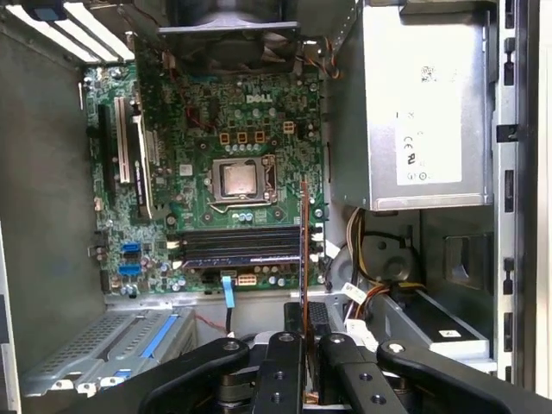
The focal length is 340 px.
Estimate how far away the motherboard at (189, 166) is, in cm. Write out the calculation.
Real span ~ 24.4 cm
Edges: (92, 169), (322, 162)
Span in pixels = sqrt((322 - 92)**2 + (169 - 162)**2) = 230 px
Distance from the camera = focal length * real span / span in pixels = 340 * 24.4 / 230 = 36.1 cm
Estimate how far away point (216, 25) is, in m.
0.213
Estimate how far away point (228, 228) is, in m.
0.363
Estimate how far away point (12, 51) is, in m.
0.263
